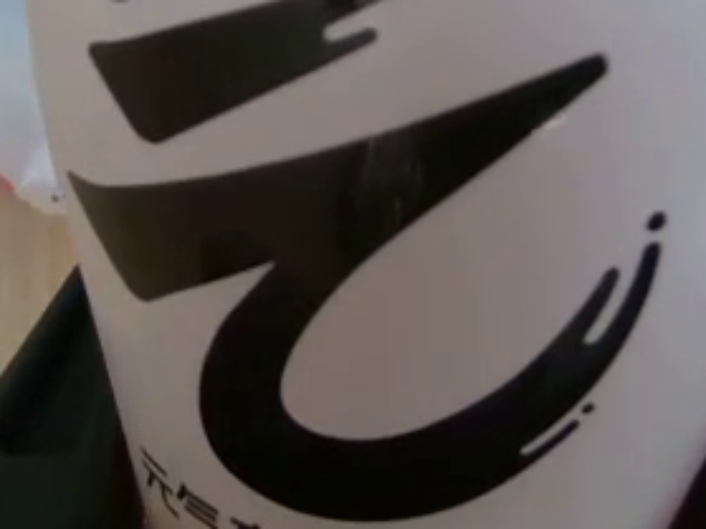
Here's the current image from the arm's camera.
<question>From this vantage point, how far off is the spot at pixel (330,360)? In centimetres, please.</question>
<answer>6.3 cm, roughly.</answer>
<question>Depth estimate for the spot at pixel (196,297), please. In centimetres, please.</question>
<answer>Its depth is about 6.3 cm.</answer>
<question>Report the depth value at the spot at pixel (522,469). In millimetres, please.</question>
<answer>The spot at pixel (522,469) sits about 68 mm away.</answer>
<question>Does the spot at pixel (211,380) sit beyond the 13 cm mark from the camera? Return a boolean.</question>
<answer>False</answer>
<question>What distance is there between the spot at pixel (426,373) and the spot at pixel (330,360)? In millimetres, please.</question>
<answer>About 7 mm, straight-line.</answer>
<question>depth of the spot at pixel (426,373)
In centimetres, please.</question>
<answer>Approximately 6.3 cm.</answer>
